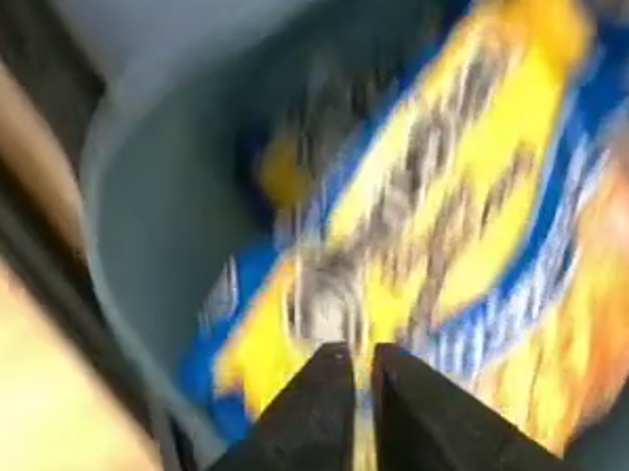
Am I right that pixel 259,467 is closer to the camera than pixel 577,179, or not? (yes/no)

yes

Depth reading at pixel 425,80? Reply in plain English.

The camera's distance to pixel 425,80 comes out to 168 millimeters.

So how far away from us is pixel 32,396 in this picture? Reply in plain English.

The range from the camera to pixel 32,396 is 315 millimeters.

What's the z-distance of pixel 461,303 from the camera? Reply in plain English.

Pixel 461,303 is at a depth of 166 millimeters.

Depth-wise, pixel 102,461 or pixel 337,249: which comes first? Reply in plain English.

Between pixel 102,461 and pixel 337,249, the one that comes first in depth is pixel 337,249.

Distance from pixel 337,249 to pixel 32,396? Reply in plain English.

distance from pixel 32,396 to pixel 337,249 is roughly 219 millimeters

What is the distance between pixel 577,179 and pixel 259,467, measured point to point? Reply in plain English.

The direct distance between pixel 577,179 and pixel 259,467 works out to 134 millimeters.

